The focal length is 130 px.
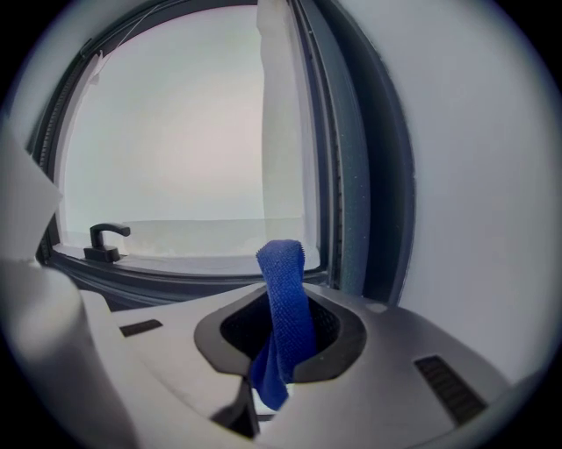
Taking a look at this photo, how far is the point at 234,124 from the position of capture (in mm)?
157

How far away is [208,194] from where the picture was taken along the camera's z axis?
16.5cm

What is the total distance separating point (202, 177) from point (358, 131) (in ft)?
0.629

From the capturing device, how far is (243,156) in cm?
16.5

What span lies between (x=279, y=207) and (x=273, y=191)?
0.023m

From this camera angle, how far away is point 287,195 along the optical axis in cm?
17.3

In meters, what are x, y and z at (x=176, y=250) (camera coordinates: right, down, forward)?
(-0.160, 0.045, 0.166)

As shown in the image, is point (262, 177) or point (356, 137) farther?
point (262, 177)

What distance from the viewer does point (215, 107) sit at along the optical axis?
0.150 meters

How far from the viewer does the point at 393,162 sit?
0.300 feet

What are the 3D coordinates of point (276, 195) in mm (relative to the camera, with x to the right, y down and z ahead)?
(-9, -34, 174)

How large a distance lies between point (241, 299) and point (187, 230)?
0.485 feet

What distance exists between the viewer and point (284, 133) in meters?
0.162

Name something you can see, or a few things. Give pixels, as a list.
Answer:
- blue cloth (284, 315)

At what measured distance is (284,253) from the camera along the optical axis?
0.083 metres

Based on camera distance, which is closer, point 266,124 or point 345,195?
point 345,195

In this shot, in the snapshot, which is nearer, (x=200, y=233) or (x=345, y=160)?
(x=345, y=160)

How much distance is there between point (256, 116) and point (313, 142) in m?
0.095
